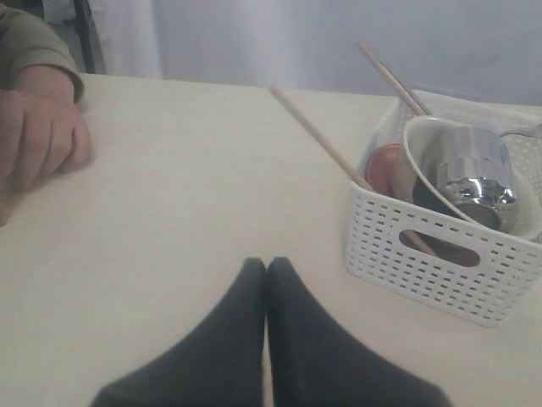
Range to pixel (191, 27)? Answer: It's about 897 mm away.
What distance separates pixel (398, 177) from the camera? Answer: It's about 349 mm away.
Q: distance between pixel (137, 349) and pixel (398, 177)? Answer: Estimated: 241 mm.
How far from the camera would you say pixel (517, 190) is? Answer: Pixel (517, 190) sits about 311 mm away.
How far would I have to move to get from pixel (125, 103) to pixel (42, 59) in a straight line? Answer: roughly 137 mm
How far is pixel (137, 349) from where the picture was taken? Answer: Looks like 299 mm.
